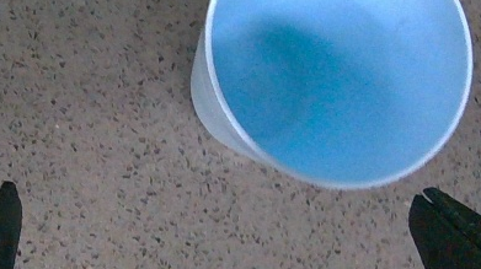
1. pointing line of jaws within 2.6 cm of the cup at pixel (x=320, y=96)
No
2. The cup at pixel (x=320, y=96) — depth (cm)? Round it.
It's roughly 20 cm from the lens.
